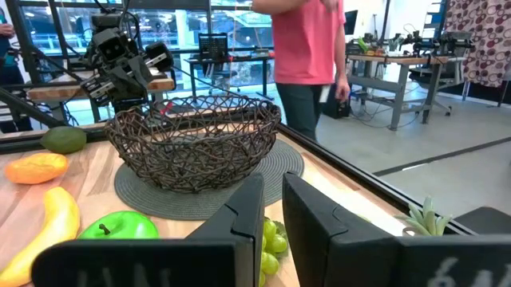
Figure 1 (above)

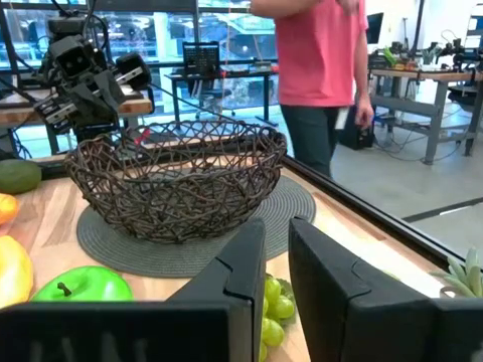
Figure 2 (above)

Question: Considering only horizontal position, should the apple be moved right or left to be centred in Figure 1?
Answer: Right

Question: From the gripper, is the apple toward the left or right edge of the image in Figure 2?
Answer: Left

